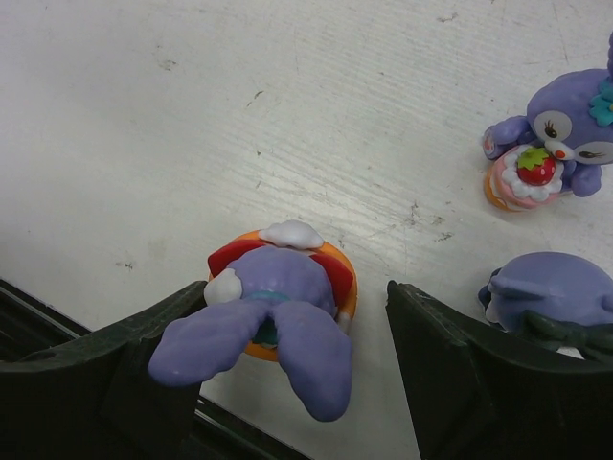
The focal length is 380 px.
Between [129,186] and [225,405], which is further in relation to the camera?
[129,186]

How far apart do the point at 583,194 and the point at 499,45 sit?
8.3 cm

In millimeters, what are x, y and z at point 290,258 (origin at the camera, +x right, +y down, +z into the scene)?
(-4, 8, 109)

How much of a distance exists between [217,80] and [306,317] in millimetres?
151

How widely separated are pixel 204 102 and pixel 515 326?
0.555 feet

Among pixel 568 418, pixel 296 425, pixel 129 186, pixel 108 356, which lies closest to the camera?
pixel 568 418

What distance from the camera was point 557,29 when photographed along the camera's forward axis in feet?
0.581

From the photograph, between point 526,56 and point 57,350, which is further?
point 526,56

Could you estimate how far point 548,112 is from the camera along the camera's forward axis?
12.9 cm

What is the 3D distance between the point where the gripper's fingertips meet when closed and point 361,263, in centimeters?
3.6

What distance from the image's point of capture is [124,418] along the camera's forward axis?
75 millimetres

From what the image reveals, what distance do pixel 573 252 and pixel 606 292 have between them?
56 mm

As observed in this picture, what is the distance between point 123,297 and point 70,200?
59 millimetres

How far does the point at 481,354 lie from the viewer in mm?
76

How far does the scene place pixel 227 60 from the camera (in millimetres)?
194

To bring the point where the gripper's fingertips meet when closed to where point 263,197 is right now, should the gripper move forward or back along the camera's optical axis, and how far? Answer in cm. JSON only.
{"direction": "forward", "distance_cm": 3.1}

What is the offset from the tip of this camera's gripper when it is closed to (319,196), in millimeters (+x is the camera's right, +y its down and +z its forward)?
(10, -34, 28)

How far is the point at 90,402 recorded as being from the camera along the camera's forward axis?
6.3 cm

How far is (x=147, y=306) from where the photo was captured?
17.9cm

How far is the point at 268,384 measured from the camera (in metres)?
0.167

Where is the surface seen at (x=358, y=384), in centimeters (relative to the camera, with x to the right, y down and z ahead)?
(2.3, 6.8, 16.3)

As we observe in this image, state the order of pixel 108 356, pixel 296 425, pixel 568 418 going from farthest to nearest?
pixel 296 425 > pixel 108 356 > pixel 568 418

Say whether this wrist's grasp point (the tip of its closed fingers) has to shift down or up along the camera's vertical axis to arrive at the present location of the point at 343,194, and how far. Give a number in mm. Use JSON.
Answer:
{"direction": "up", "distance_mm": 35}

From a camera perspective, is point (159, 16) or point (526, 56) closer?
point (526, 56)

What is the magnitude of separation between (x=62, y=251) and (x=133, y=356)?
0.459 feet

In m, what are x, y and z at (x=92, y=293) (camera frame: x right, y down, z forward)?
(-0.104, 0.032, 0.183)

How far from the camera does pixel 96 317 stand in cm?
18.1
